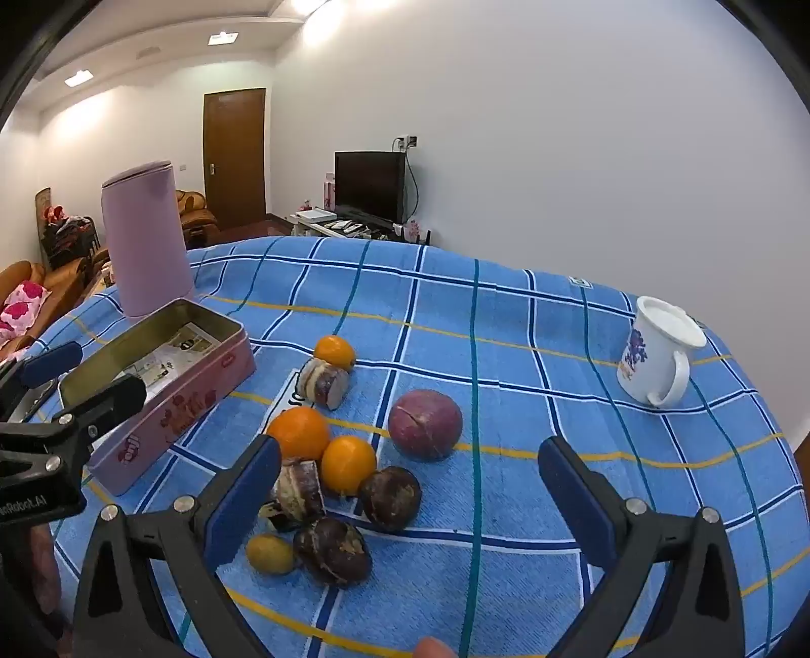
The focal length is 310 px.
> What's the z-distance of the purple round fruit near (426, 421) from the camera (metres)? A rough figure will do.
0.19 m
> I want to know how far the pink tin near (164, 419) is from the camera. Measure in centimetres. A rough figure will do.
19 cm
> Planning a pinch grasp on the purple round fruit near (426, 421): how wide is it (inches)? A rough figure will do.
2 in
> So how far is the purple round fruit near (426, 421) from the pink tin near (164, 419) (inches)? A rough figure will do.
8 in
